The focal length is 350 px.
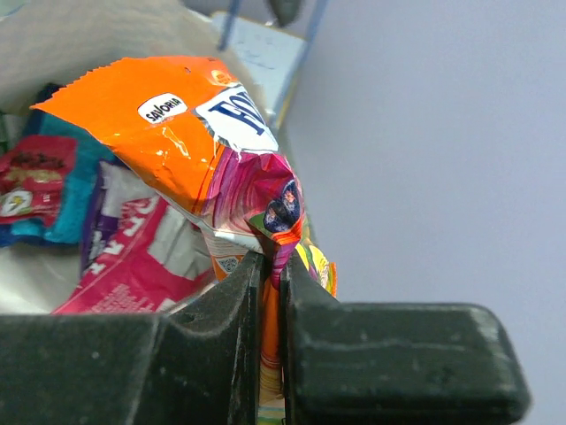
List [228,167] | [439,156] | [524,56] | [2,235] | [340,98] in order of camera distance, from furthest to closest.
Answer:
[340,98]
[439,156]
[524,56]
[2,235]
[228,167]

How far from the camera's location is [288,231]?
11.4 centimetres

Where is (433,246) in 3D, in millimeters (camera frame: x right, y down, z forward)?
(254, 64, 611)

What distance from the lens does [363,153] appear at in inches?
27.47

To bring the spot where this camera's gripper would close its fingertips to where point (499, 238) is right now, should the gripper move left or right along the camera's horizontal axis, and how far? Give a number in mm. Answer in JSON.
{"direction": "right", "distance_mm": 332}

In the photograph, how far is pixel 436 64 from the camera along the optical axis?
592mm

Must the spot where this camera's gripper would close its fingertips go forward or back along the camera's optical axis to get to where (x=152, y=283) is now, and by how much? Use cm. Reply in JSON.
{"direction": "forward", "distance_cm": 20.9}

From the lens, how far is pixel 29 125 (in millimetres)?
350

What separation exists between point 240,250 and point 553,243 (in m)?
0.54

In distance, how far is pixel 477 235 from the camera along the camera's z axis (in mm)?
563

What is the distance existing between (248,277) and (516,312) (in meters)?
0.58

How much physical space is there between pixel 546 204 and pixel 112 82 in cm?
57.9

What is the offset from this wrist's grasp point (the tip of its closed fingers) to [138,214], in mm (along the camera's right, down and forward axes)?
(-166, -12, 238)

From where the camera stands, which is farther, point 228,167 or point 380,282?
point 380,282

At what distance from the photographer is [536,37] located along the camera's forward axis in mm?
497

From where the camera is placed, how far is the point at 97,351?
0.103 feet

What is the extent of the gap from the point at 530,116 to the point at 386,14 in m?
0.32

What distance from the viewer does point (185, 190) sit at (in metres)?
0.10

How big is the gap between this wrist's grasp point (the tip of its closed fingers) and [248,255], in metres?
0.03

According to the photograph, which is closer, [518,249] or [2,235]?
[2,235]

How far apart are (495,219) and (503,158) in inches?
3.75

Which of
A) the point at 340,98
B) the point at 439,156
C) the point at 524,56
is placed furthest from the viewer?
the point at 340,98

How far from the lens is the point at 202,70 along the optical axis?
13.3cm

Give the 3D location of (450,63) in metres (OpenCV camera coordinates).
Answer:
(0.269, -0.245, 0.576)

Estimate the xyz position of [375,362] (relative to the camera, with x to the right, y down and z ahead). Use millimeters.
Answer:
(8, 14, 31)

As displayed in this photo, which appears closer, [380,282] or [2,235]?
[2,235]

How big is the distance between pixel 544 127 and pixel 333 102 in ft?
1.25
